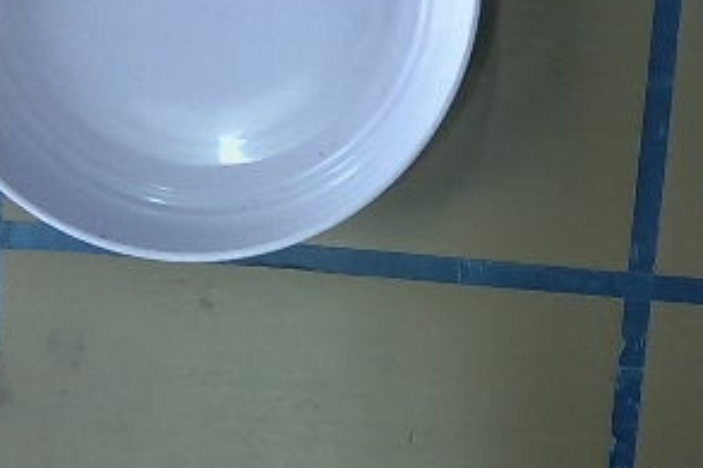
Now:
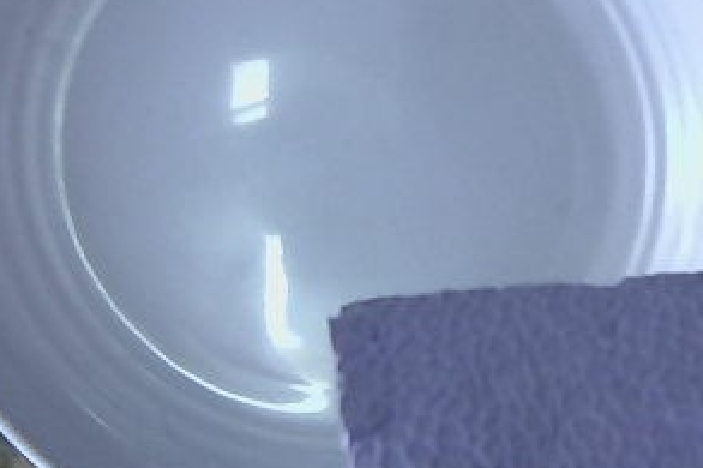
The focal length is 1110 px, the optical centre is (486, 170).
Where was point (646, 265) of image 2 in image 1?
[415, 67]
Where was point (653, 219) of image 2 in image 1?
[423, 37]
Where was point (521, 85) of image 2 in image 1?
out of view
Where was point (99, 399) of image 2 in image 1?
[12, 116]
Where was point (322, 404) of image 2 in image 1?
[173, 152]
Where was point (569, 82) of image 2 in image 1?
out of view
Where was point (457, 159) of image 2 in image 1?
out of view
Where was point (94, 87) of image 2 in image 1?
out of view
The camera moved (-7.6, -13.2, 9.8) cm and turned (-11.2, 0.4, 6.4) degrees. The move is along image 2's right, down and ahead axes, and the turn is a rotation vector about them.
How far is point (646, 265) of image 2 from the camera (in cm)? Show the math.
In image 1: (415, 67)
Lens distortion: small
With the camera's turn undone = (415, 67) rotated by (11.2, -0.4, -6.4) degrees = (380, -149)
Parallax in y = -149 − 265 = -414 px
Pixels from centre = -149 − 170 = -319 px
Depth = (focal length × move down − pixels from centre × move ahead) ÷ parallax = (1110 × (-13.2) − (-319) × 9.8) ÷ (-414) = (-14652 − (-3126.2)) ÷ (-414) = -11525.8 ÷ (-414) = 27.8 cm
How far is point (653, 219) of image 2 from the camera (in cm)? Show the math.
In image 1: (423, 37)
Lens distortion: small
With the camera's turn undone = (423, 37) rotated by (11.2, -0.4, -6.4) degrees = (385, -182)
Parallax in y = -182 − 219 = -401 px
Pixels from centre = -182 − 170 = -352 px
Depth = (focal length × move down − pixels from centre × move ahead) ÷ parallax = (1110 × (-13.2) − (-352) × 9.8) ÷ (-401) = (-14652 − (-3449.6)) ÷ (-401) = -11202.4 ÷ (-401) = 27.9 cm
